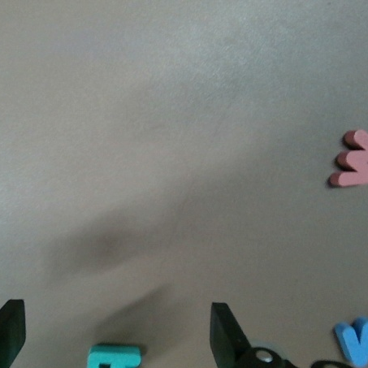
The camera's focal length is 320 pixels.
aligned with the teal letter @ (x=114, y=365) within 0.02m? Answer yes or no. no
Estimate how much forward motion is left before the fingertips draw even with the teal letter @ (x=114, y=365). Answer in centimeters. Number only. 3.3
